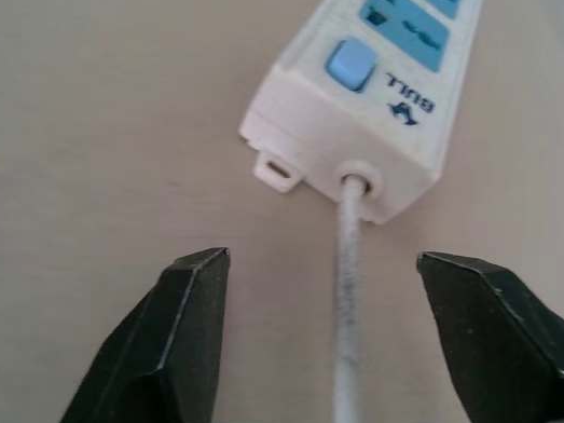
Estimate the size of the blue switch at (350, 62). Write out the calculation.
Real span ≈ 1.3 cm
Opposite edges: (334, 51), (370, 76)
Span in pixels = sqrt((370 - 334)^2 + (76 - 51)^2) = 44 px
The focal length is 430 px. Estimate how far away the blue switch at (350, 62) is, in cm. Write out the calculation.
Depth = focal length * real span / span in pixels = 430 * 1.3 / 44 = 12.7 cm
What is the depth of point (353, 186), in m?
0.13
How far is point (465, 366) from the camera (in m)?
0.08
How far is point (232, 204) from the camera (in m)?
0.13
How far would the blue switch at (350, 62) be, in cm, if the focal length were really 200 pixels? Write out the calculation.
Depth = focal length * real span / span in pixels = 200 * 1.3 / 44 = 5.9 cm
